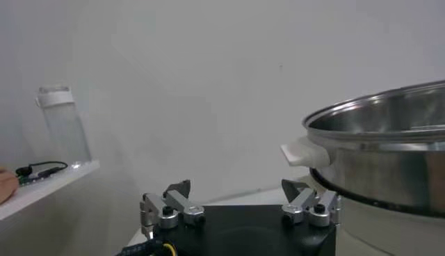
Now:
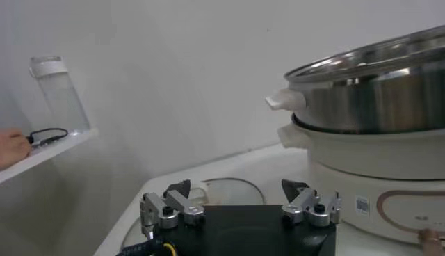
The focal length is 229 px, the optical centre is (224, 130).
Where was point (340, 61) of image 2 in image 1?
[364, 105]
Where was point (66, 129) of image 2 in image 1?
[66, 163]
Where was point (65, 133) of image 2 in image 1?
[65, 165]
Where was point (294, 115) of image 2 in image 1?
[315, 169]
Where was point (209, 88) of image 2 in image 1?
[219, 122]
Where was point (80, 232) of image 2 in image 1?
out of view
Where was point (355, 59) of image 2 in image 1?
[382, 103]
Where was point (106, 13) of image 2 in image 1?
[119, 45]
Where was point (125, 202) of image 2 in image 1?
[123, 239]
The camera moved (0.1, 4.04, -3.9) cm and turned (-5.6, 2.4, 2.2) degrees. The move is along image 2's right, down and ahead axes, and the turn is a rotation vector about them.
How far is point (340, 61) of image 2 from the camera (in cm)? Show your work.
In image 1: (364, 105)
Lens distortion: small
With the camera's turn undone = (364, 105) rotated by (5.6, -2.4, -2.2) degrees = (352, 78)
Disparity in y = 78 − 61 = 17 px
Pixels from centre = 78 − 130 = -52 px
Depth = (focal length × move down − pixels from centre × move ahead) ÷ disparity = (229 × 4.04 − (-52) × (-3.9)) ÷ 17 = (925.16 − 202.8) ÷ 17 = 722.36 ÷ 17 = 42.5 cm
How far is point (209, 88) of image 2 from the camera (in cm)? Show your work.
In image 1: (219, 122)
Lens distortion: small
With the camera's turn undone = (219, 122) rotated by (5.6, -2.4, -2.2) degrees = (209, 100)
Disparity in y = 100 − 88 = 12 px
Pixels from centre = 100 − 130 = -30 px
Depth = (focal length × move down − pixels from centre × move ahead) ÷ disparity = (229 × 4.04 − (-30) × (-3.9)) ÷ 12 = (925.16 − 117) ÷ 12 = 808.16 ÷ 12 = 67.3 cm
